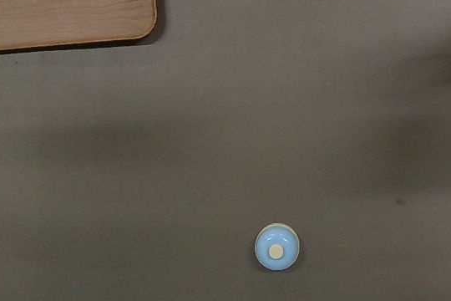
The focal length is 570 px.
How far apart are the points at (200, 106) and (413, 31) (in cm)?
33.9
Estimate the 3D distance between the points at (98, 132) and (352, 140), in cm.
37.7
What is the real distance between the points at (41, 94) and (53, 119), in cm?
4.3
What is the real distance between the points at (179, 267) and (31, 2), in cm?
45.1
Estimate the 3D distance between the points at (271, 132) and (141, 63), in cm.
22.0
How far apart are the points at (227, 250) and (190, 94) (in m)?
0.235
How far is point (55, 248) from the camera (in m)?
0.819
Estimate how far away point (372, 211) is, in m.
0.838
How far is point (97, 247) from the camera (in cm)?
82.9
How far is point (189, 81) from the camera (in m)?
0.849
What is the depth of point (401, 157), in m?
0.846
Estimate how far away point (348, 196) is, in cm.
84.0
